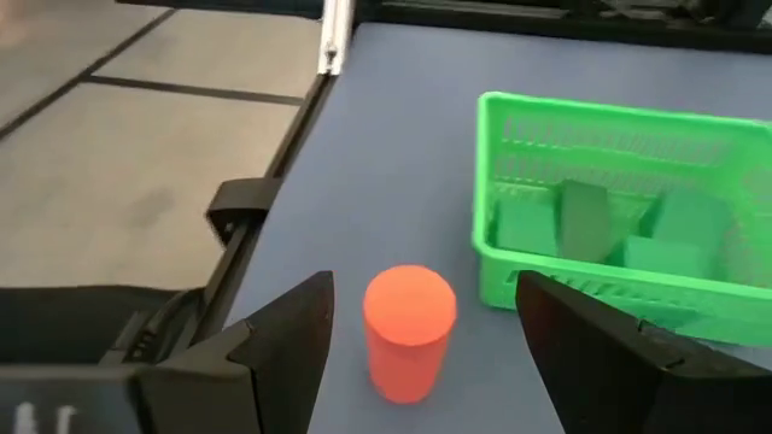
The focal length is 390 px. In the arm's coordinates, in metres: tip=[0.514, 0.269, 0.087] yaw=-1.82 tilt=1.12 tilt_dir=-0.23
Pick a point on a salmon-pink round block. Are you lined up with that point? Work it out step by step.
Salmon-pink round block: at (408, 328)
Where the gripper would land, going straight down: (422, 317)
Offset right in the picture ≈ -0.004 m
Offset up in the picture ≈ -0.003 m
Picture right, in the arm's axes = (cos(yaw), sin(yaw)) = (cos(-1.82), sin(-1.82)) = (-0.247, -0.969)
Picture up, in the arm's axes = (-sin(yaw), cos(yaw)) = (0.969, -0.247)
Move = offset right × picture right + offset up × picture up = -0.004 × (-0.247, -0.969) + (-0.003) × (0.969, -0.247) = (-0.002, 0.005) m
Goal = tip + move = (0.514, 0.269) + (-0.002, 0.005) = (0.512, 0.274) m
Distance to move = √((-0.002)² + 0.005²) = 0.005 m
Lined up (within 0.02 m)? 0.005 < 0.02, so yes
